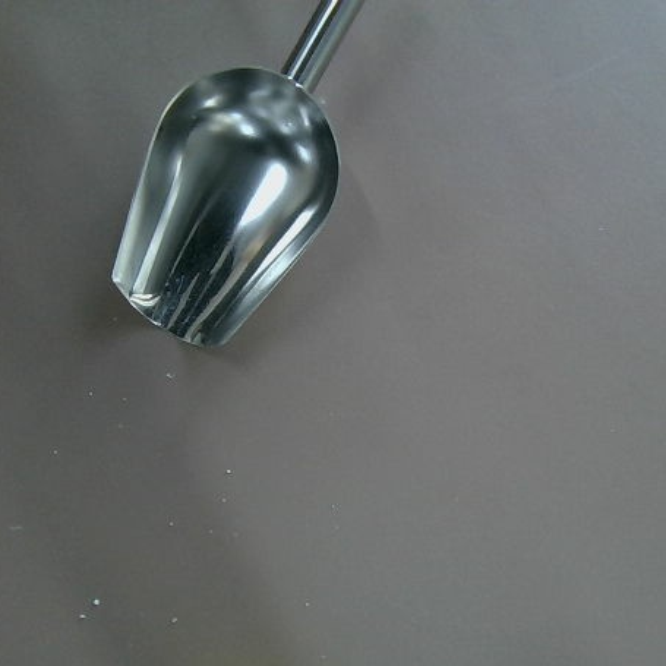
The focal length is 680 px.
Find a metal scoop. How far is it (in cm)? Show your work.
Location: (229, 205)
Edges: (156, 130), (336, 192)
Span in the image = sqrt((336 - 156)^2 + (192 - 130)^2) = 190 px
Physical span: about 9.5 cm
Distance from the camera = focal length * physical span / span in the image = 680 * 9.5 / 190 = 34.0 cm
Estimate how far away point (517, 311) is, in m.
0.386
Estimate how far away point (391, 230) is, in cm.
38.4
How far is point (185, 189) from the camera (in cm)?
34.9
